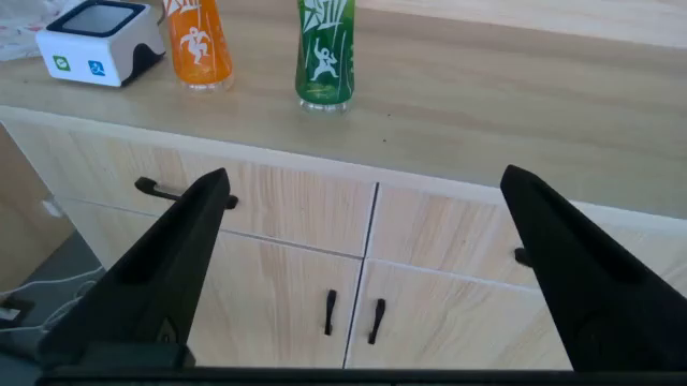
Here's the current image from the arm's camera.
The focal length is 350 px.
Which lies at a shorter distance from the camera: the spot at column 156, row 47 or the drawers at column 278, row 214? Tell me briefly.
Looks like the drawers at column 278, row 214.

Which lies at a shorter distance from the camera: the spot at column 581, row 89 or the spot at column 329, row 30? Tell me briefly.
Looks like the spot at column 329, row 30.

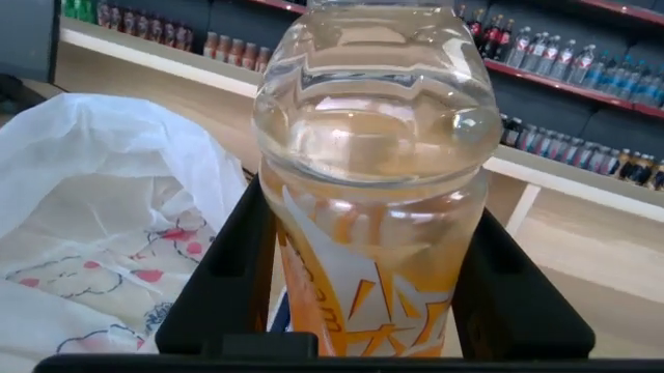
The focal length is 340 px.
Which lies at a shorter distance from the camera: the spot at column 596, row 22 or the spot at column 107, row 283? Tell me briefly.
Looks like the spot at column 107, row 283.

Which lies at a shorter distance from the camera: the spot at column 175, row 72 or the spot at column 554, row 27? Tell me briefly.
Looks like the spot at column 175, row 72.

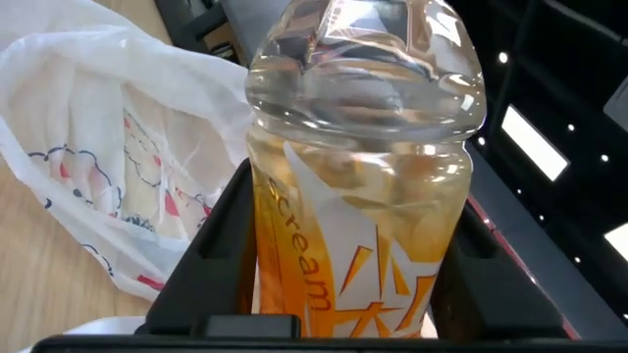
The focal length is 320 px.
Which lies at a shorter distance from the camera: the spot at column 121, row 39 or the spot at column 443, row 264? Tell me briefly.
Looks like the spot at column 443, row 264.

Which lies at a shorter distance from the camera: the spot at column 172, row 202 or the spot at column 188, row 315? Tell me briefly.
Looks like the spot at column 188, row 315.

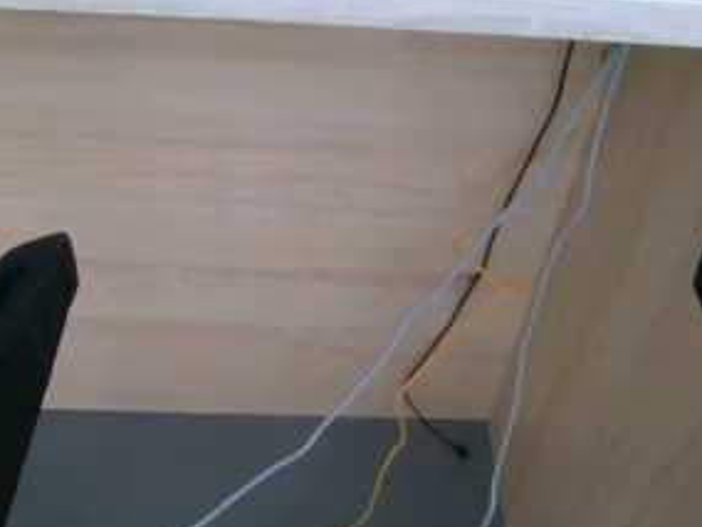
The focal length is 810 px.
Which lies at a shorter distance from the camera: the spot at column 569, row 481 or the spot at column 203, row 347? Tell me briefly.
Looks like the spot at column 569, row 481.

